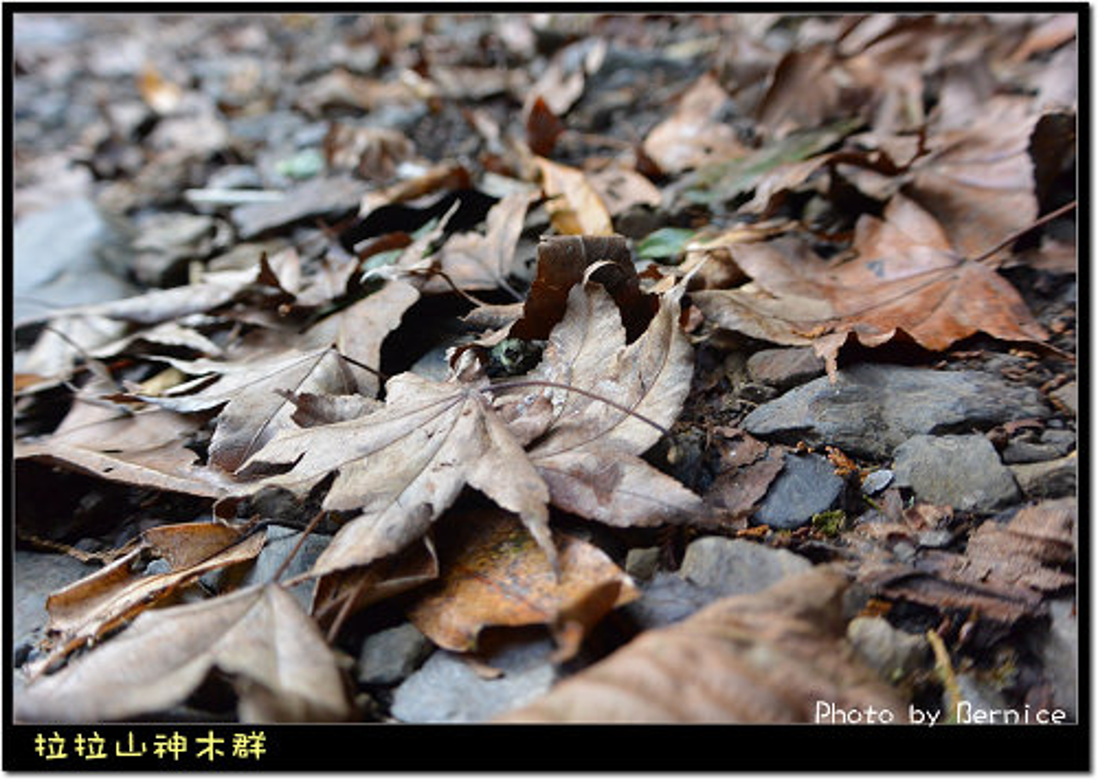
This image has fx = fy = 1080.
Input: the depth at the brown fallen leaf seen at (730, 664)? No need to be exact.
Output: ~23cm
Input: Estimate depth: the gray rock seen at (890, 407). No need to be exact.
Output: ~31cm
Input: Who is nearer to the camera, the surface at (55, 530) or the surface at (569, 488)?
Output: The surface at (569, 488)
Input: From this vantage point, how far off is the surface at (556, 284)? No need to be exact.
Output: ~32cm
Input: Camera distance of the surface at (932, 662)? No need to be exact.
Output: ~25cm
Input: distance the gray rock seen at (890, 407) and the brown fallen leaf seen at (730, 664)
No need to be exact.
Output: ~11cm
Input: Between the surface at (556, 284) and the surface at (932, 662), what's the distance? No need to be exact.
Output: ~14cm
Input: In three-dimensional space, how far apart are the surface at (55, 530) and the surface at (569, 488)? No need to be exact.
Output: ~17cm
